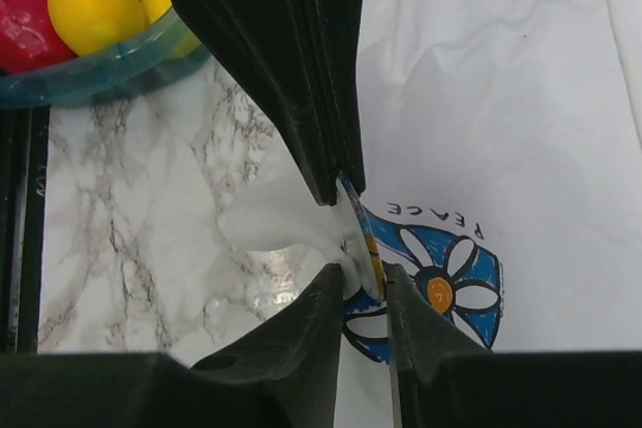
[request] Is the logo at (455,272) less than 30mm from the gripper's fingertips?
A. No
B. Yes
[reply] A. No
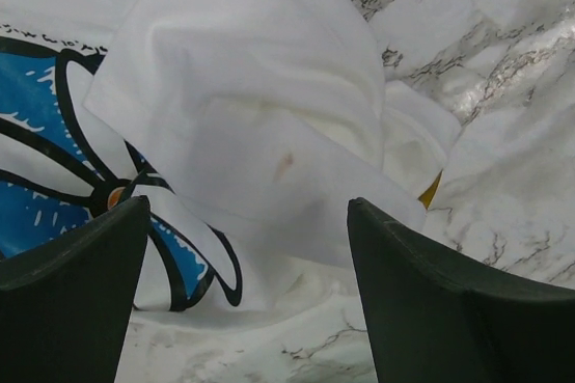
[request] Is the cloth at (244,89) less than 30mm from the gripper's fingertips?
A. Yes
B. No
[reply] B. No
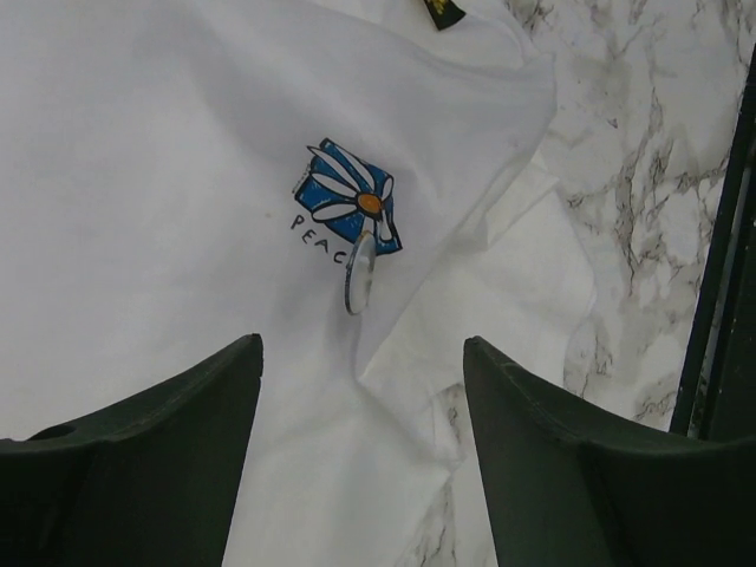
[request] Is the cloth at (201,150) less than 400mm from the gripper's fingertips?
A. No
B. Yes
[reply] B. Yes
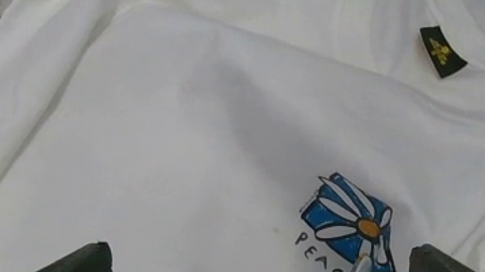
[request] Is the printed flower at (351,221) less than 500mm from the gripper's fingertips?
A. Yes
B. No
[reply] A. Yes
